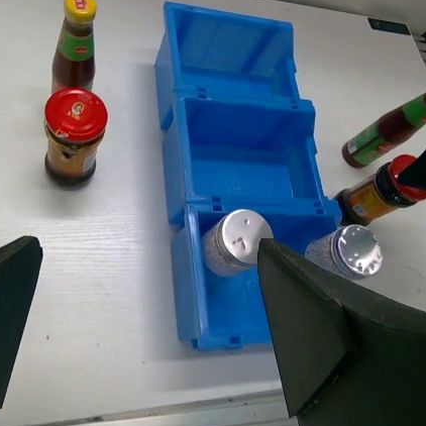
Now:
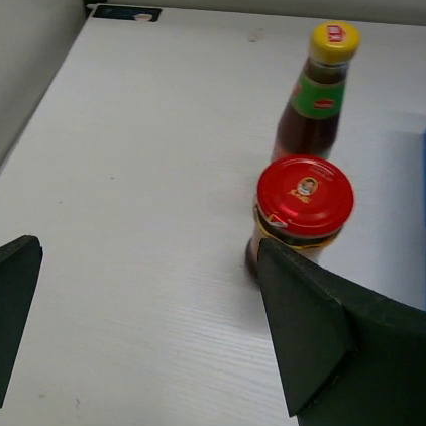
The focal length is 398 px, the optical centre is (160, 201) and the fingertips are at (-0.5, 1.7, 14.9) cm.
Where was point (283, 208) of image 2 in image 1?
[64, 124]
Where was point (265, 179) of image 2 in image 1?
[50, 106]
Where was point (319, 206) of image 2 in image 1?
[86, 120]
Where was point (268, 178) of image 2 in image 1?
[51, 105]
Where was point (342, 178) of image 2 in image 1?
[99, 101]
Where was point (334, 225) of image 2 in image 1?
[97, 131]
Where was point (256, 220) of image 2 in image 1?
[48, 136]
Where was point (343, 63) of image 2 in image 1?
[89, 22]
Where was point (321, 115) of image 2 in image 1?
[81, 58]
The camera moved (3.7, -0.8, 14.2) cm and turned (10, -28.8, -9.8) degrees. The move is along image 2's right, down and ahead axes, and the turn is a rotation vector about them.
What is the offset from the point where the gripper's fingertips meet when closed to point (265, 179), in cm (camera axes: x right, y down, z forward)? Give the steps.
In image 1: (50, 106)
Lens distortion: small
Corrected for the turn = (50, 106) rotated by (-10, 28.8, 9.8) degrees = (266, 179)
Disparity in x = 266 - 265 = 1 px, too small to triangulate
Depth: about 28.0 cm
Right of the camera = (x - centre x) * depth / focal length = (265 - 160) * 28.0 / 398 = 7.4 cm
Down from the camera = (y - centre y) * depth / focal length = (179 - 201) * 28.0 / 398 = -1.5 cm
From the fingertips = (right, down, depth) - fingertips = (7.4, -1.5, 28.0) - (-0.5, 1.7, 14.9) = (7.9, -3.2, 13.1) cm
Would closing now pinch that exact spot? no
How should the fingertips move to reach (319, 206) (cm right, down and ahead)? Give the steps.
In image 1: (86, 120)
Lens distortion: small, but there's too little parallax to triangulate reliably
Depth: about 26.4 cm
Right of the camera = (x - centre x) * depth / focal length = (319 - 160) * 26.4 / 398 = 10.5 cm
Down from the camera = (y - centre y) * depth / focal length = (206 - 201) * 26.4 / 398 = 0.3 cm
From the fingertips = (right, down, depth) - fingertips = (10.5, 0.3, 26.4) - (-0.5, 1.7, 14.9) = (11.0, -1.4, 11.5) cm
Would closing now pinch that exact spot? no
